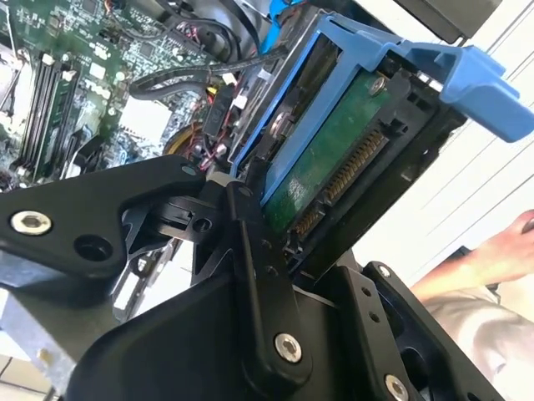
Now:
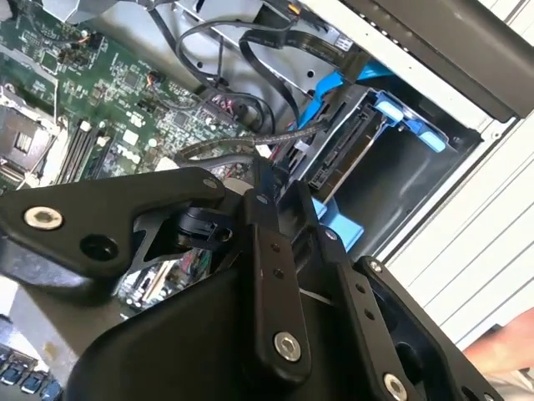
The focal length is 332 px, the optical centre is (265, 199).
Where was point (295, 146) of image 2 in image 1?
[258, 75]
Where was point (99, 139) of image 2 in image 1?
[64, 73]
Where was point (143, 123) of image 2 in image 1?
[108, 55]
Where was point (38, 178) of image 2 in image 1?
[9, 116]
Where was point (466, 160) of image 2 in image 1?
hidden
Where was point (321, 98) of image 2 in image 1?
[277, 22]
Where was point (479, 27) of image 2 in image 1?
out of view
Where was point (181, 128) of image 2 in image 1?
[148, 59]
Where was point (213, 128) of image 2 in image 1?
[180, 59]
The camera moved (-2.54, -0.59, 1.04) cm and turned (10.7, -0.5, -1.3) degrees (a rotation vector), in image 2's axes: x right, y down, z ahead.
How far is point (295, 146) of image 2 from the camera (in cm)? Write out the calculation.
Same point in image 1: (258, 75)
Lens distortion: small
Without the rotation = (258, 75) rotated by (-10.7, 0.5, 1.3) degrees = (263, 142)
Disparity in x = 263 − 295 = -32 px
Pixels from centre = 263 − 265 = -2 px
Depth = (focal length × move right − pixels from centre × move ahead) / disparity = (332 × (-2.54) − (-2) × 1.04) / (-32) = (-843.28 − (-2.08)) / (-32) = -841.2 / (-32) = 26.3 cm
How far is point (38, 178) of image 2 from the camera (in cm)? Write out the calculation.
Same point in image 1: (9, 116)
Lens distortion: small
Without the rotation = (9, 116) rotated by (-10.7, 0.5, 1.3) degrees = (22, 174)
Disparity in x = 22 − 38 = -16 px
Pixels from centre = 22 − 265 = -243 px
Depth = (focal length × move right − pixels from centre × move ahead) / disparity = (332 × (-2.54) − (-243) × 1.04) / (-16) = (-843.28 − (-252.72)) / (-16) = -590.56 / (-16) = 36.9 cm
